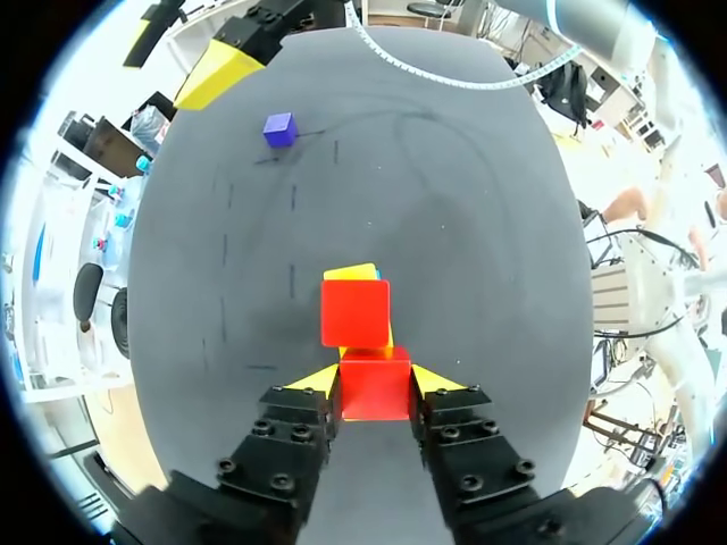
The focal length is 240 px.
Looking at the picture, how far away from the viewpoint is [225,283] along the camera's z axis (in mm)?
223

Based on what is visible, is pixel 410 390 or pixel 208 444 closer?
pixel 410 390

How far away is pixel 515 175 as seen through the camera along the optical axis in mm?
248

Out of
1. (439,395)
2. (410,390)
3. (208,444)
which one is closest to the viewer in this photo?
(439,395)

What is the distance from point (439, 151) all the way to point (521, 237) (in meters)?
0.140

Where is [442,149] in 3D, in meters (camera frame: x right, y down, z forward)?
(0.081, -0.154, 0.249)

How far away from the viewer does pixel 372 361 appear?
100mm

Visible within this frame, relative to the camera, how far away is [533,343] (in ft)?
0.718

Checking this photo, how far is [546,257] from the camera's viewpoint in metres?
0.233

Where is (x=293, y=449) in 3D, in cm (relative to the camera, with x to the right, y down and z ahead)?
(-2.3, 4.8, 5.2)

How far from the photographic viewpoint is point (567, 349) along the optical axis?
218 millimetres

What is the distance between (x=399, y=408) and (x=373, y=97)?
1.147 ft

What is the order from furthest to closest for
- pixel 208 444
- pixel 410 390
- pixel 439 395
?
pixel 208 444 > pixel 410 390 > pixel 439 395

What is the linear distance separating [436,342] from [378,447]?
128 mm

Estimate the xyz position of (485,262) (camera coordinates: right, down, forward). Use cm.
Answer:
(11.6, -1.5, 23.0)

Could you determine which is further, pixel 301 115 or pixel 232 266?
pixel 301 115

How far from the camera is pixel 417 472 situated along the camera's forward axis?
0.197 metres

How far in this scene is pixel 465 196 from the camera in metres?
0.240

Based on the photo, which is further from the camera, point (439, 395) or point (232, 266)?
point (232, 266)

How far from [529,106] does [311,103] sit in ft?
1.210

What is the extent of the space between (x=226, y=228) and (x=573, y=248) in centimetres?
43.4

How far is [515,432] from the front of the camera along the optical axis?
20.4 centimetres

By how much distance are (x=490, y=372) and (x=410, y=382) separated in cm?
16.4
